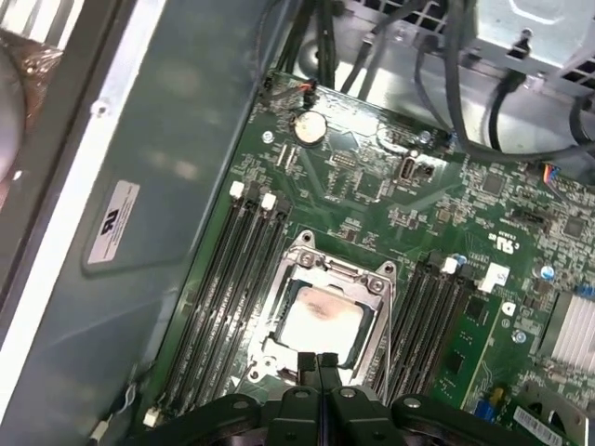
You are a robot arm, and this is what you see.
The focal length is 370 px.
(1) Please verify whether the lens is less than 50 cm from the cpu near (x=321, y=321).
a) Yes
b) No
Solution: a
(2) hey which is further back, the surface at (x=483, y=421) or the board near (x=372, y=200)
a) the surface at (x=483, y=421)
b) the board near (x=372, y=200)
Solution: b
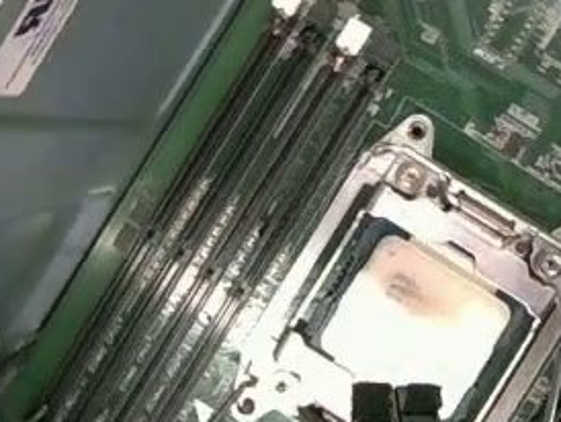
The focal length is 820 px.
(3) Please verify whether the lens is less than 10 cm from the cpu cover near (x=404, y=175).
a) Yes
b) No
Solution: b
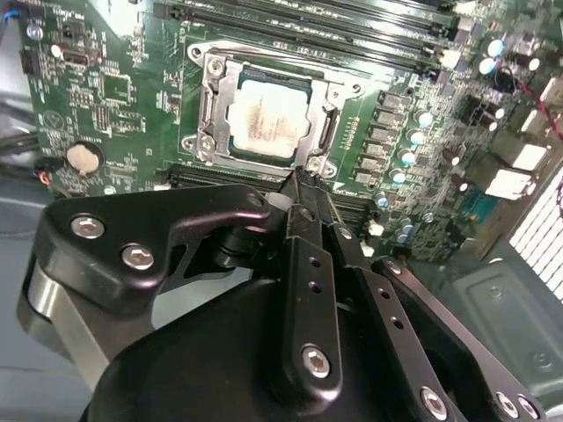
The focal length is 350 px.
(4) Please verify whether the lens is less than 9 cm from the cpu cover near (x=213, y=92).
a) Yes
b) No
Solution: b
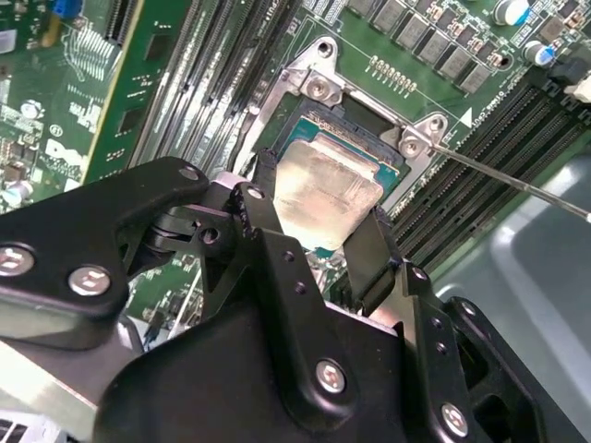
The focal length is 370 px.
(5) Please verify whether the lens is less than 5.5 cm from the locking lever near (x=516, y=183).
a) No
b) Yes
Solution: a
